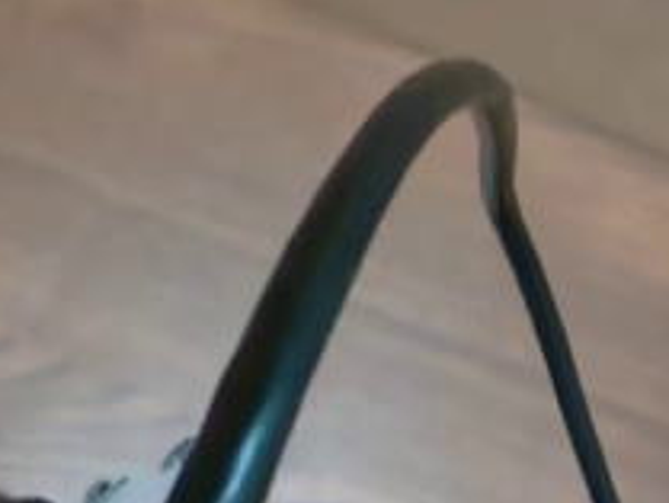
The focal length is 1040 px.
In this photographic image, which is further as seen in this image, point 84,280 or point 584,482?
point 584,482

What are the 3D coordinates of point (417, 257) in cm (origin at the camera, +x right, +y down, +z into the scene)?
(4.0, 0.3, 56.9)

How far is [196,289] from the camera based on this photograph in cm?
51.3

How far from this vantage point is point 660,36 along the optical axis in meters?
0.583

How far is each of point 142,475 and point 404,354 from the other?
149 millimetres

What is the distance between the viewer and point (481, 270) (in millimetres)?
581

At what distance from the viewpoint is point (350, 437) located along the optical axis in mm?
516

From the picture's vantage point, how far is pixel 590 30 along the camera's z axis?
23.20 inches

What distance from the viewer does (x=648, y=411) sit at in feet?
1.920

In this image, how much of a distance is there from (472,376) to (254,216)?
134mm

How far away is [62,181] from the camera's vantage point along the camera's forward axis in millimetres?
508

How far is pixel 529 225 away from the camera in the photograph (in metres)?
0.603

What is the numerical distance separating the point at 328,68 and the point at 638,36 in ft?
0.523

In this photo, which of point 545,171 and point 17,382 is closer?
point 17,382

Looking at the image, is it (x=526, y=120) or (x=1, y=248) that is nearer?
(x=1, y=248)

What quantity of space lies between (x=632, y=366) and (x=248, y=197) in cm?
21.8

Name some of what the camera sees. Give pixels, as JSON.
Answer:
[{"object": "cable", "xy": [283, 315]}]

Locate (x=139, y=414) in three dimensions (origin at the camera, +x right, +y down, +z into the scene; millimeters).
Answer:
(-91, 76, 479)
